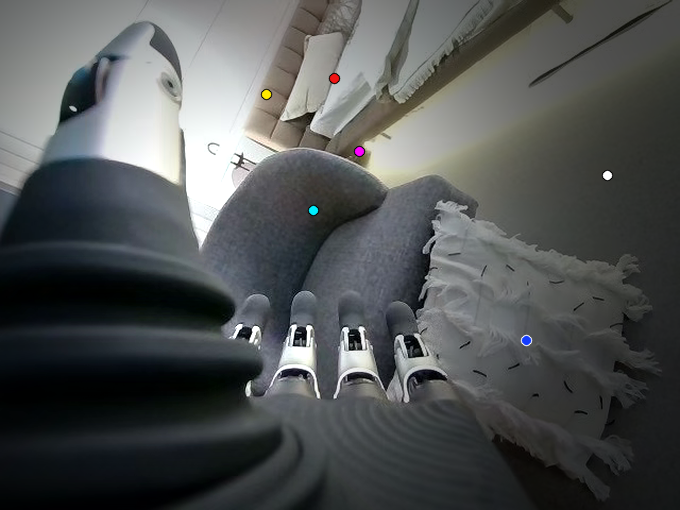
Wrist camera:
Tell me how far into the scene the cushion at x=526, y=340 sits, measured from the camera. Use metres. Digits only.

0.56

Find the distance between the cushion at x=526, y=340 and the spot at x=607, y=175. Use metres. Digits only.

0.52

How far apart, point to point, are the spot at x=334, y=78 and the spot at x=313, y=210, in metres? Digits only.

1.57

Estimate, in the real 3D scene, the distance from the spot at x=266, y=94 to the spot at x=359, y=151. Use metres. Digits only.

0.92

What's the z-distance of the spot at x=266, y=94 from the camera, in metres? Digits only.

2.54

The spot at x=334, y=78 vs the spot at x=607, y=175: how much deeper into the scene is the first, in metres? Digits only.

1.50

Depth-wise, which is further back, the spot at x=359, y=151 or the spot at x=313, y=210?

spot at x=359, y=151

